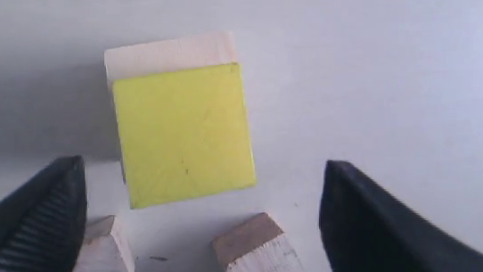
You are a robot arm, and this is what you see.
If the small cube located at (103, 271) is dragged toward the bright yellow cube located at (183, 119), which side of the small cube located at (103, 271) trails, left or right?
left
Which horizontal direction in the image must a gripper holding the small cube located at (103, 271) go to deliver it to the bright yellow cube located at (183, 119), right or left?
right
Turn the image a quarter turn counterclockwise. Which of the bright yellow cube located at (183, 119) or the small cube located at (103, 271) would then be further right?
the small cube
